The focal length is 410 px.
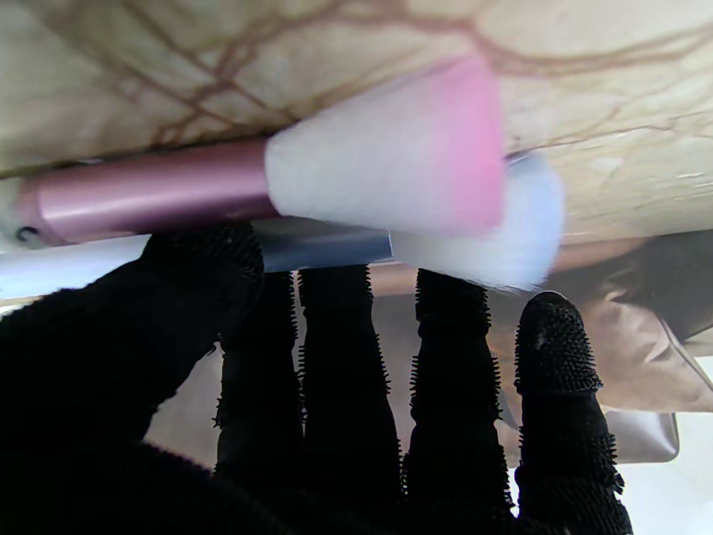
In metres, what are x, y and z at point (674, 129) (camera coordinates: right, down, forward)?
(0.062, -0.027, 0.077)

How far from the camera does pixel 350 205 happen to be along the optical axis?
53 mm

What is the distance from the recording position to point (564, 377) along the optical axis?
11.2cm

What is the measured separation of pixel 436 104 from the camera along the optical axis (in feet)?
0.151

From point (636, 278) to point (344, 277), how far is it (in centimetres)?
39.5

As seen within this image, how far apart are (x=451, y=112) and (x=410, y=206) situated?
0.012 m

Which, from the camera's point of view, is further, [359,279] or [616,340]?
[616,340]

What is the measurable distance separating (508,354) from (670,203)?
0.833ft

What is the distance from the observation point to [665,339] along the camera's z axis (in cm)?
37.9

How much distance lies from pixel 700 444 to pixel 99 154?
0.499 m

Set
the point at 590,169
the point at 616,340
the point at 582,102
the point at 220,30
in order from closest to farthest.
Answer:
the point at 220,30 → the point at 582,102 → the point at 590,169 → the point at 616,340

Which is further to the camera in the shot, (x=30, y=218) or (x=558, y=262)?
(x=558, y=262)

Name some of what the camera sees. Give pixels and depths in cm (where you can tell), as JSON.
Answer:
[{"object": "blue brush", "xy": [324, 250]}, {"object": "pink brush", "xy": [383, 156], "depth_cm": 4.8}]

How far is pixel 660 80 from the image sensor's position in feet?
0.183

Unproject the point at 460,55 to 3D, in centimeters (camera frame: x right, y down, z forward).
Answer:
(1.2, -2.4, 4.5)

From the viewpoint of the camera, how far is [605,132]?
0.076 meters

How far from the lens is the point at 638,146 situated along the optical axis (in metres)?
0.087

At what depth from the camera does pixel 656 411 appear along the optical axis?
369 mm
